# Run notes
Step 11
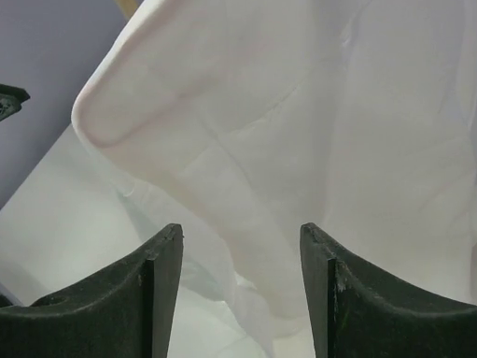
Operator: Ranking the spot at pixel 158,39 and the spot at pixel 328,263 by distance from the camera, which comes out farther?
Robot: The spot at pixel 158,39
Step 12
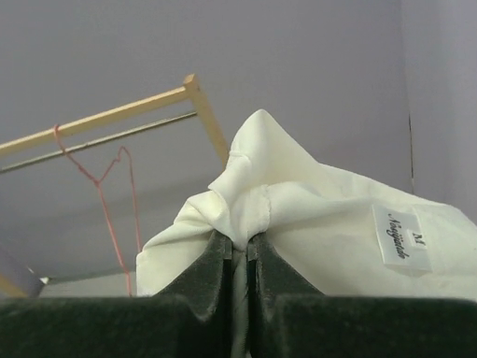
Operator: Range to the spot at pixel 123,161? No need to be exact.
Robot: ~897 mm
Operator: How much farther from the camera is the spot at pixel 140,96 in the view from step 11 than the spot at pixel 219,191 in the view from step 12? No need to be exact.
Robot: 52 mm
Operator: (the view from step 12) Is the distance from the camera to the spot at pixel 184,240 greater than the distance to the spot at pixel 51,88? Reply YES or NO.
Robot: NO
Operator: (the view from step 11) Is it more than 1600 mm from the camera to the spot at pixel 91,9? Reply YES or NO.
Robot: NO
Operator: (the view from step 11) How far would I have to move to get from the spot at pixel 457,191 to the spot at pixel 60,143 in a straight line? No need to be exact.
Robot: ~766 mm
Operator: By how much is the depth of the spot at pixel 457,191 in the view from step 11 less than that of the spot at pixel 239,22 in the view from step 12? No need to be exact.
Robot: 175 mm
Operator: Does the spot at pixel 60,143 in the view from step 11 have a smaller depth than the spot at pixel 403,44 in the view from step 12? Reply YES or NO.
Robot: NO
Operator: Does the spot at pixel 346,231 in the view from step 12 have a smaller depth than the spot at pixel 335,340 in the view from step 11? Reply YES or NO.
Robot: NO
